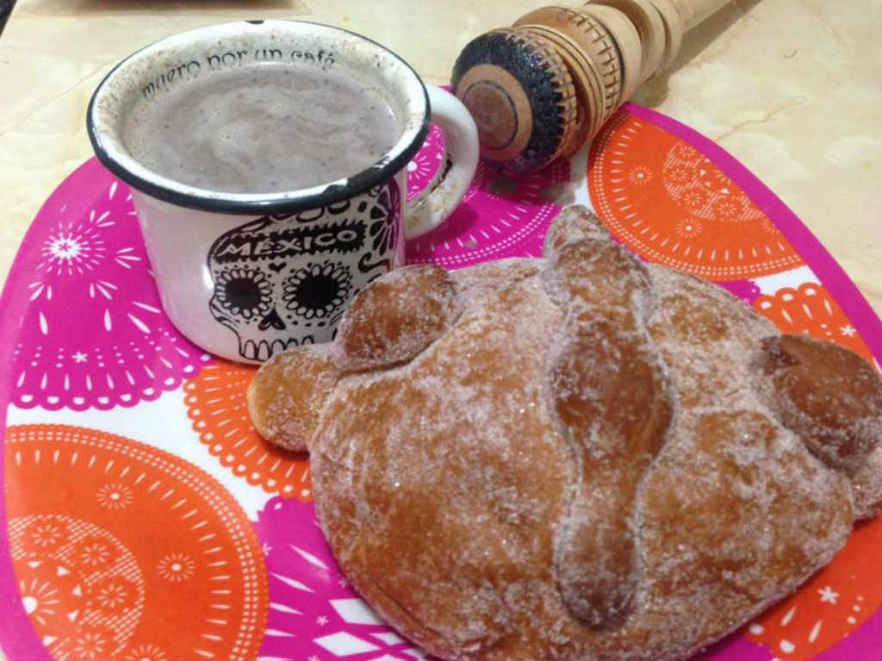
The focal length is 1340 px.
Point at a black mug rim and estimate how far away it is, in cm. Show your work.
Location: (268, 199)
Opposite edges: (96, 154), (419, 149)
Apparent size = sqrt((419 - 96)**2 + (154 - 149)**2) = 323 px
True size ~ 8.3 cm
Depth = focal length * true size / apparent size = 1340 * 8.3 / 323 = 34.4 cm
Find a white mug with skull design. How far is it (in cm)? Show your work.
Location: (280, 234)
Opposite edges: (147, 248), (473, 121)
Apparent size = sqrt((473 - 147)**2 + (248 - 121)**2) = 350 px
True size ~ 9.7 cm
Depth = focal length * true size / apparent size = 1340 * 9.7 / 350 = 37.1 cm
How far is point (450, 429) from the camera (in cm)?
31.2
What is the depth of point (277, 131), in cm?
38.2
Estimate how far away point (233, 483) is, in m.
0.362
